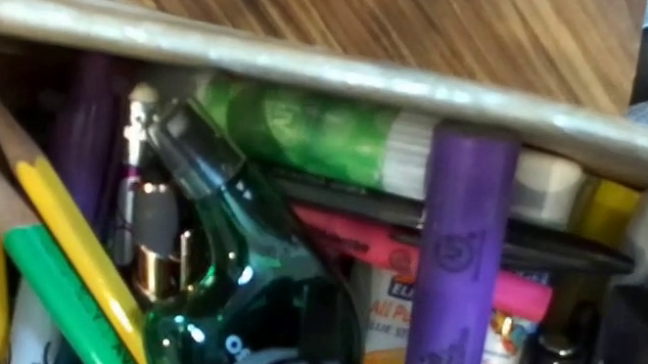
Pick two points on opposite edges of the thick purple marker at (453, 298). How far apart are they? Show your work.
Physical size ≈ 1.7 cm
Edges: (414, 292), (490, 305)
Apparent size = √((490 - 414)² + (305 - 292)²) = 77 px
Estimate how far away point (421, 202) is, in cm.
16.8
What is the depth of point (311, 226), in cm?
17.8
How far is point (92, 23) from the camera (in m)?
0.106
